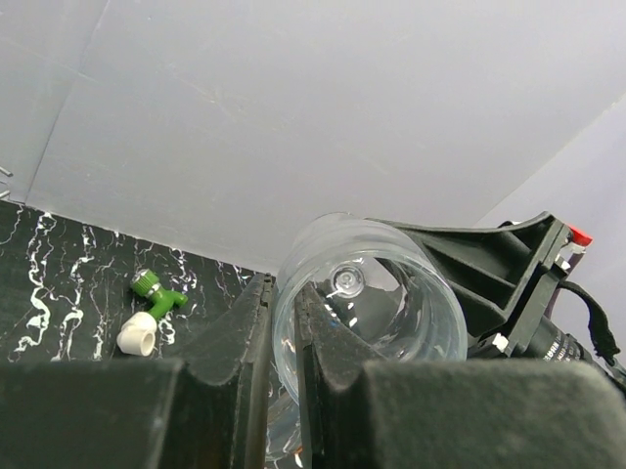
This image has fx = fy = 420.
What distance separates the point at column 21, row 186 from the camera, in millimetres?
588 mm

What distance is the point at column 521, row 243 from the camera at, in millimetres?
238 mm

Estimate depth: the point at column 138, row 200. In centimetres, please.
66.3 cm

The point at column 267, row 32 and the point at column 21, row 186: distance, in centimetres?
41.5 cm

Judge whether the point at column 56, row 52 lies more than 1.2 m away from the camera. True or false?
false

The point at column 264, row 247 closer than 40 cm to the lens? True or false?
false

